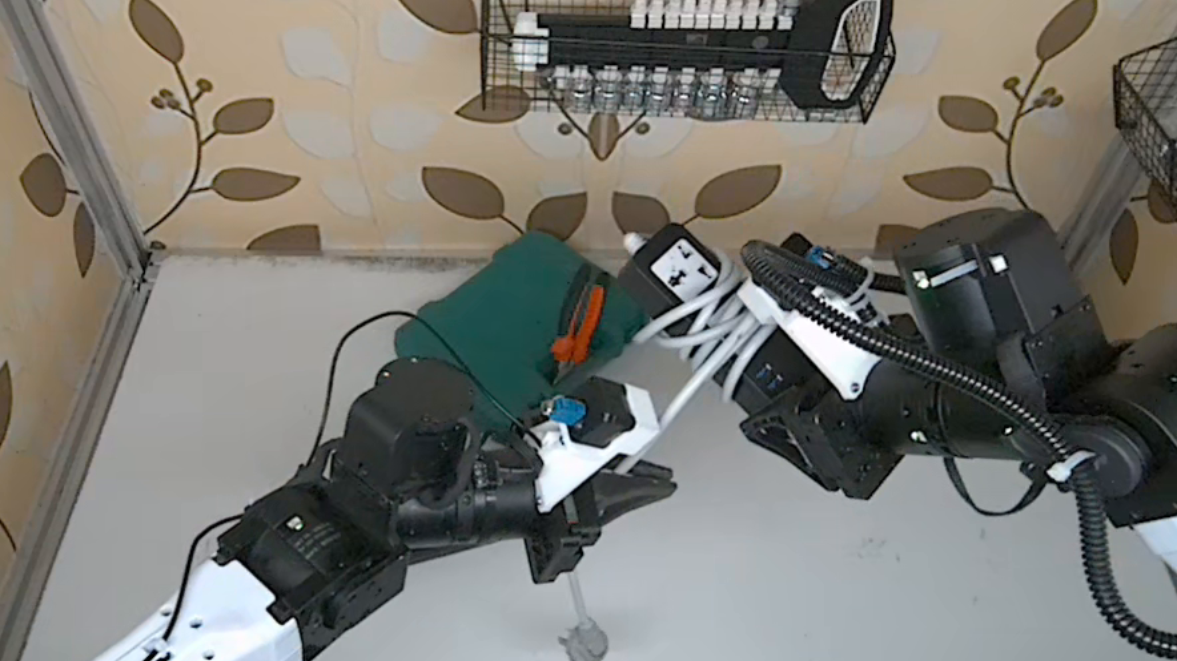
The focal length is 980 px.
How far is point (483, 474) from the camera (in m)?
0.59
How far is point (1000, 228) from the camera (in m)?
0.45
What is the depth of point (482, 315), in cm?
110.5
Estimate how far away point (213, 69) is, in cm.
107.3
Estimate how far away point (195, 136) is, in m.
1.14
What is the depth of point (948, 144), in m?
1.13
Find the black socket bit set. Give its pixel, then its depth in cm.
(820, 43), 85.5 cm
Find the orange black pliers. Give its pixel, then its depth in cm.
(570, 353), 106.9 cm
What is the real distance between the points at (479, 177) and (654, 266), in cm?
59.8
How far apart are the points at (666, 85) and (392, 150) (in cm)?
37.9
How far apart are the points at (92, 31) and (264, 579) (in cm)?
76.9
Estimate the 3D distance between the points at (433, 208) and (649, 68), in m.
0.42
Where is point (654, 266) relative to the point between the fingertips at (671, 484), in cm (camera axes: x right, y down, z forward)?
-1.6, -14.3, -3.4
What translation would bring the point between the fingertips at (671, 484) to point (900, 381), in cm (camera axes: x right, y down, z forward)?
10.5, -7.3, -13.2
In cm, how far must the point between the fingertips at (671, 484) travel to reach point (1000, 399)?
27.1
